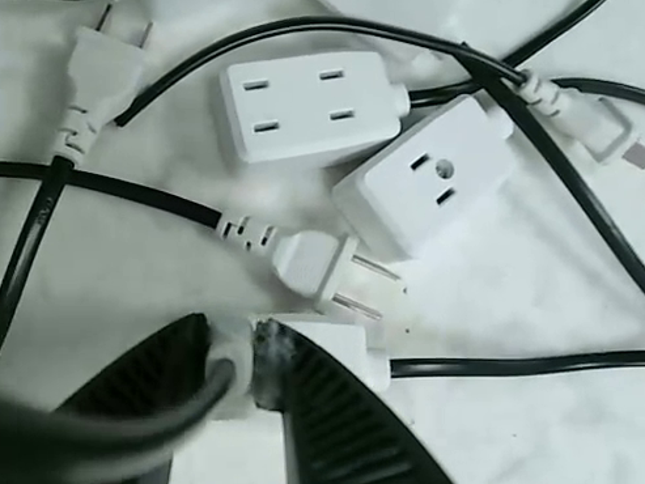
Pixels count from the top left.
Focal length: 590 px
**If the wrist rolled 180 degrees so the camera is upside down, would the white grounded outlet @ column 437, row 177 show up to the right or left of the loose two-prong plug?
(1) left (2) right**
(1) left

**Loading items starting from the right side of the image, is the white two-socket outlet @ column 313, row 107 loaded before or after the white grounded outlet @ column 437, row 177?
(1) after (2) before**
(1) after

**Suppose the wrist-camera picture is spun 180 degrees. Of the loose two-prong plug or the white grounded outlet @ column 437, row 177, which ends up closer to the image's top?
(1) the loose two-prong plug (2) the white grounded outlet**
(1) the loose two-prong plug

